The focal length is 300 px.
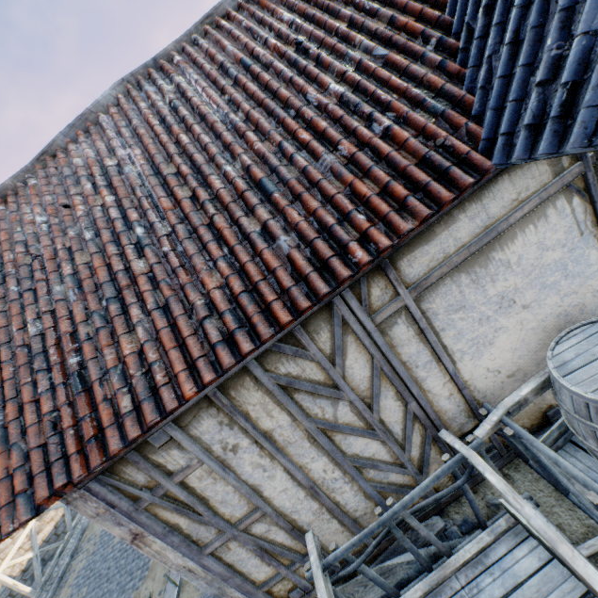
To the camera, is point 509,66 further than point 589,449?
No

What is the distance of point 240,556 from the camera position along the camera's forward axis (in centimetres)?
313

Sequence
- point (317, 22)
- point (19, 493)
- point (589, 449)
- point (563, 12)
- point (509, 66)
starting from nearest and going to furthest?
point (563, 12) → point (509, 66) → point (19, 493) → point (589, 449) → point (317, 22)

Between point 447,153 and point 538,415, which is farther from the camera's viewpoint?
point 538,415

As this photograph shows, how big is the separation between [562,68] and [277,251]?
2113mm

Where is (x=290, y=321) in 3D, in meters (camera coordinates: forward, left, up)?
(2.28, 0.06, -0.17)

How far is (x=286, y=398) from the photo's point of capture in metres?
2.63

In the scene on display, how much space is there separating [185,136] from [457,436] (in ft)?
14.4

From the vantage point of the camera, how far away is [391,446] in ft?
9.82

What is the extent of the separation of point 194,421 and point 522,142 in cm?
318

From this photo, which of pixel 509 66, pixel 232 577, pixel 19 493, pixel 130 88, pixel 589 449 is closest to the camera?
pixel 509 66

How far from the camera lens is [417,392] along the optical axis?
2849mm

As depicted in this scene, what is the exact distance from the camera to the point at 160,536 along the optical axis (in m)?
2.84

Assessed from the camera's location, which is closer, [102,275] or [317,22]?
[102,275]

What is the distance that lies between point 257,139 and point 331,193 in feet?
3.70

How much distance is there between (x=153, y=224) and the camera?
10.0 feet

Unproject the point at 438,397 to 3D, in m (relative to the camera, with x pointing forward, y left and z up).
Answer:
(2.96, -1.37, -0.97)

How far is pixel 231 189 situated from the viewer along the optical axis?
2.95 m

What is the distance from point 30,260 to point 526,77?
5.07m

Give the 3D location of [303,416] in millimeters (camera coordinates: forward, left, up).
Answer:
(2717, -43, -1063)

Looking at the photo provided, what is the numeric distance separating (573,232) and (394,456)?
2.67 meters

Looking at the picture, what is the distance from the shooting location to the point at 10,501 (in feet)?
8.21

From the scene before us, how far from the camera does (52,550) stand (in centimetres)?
1285
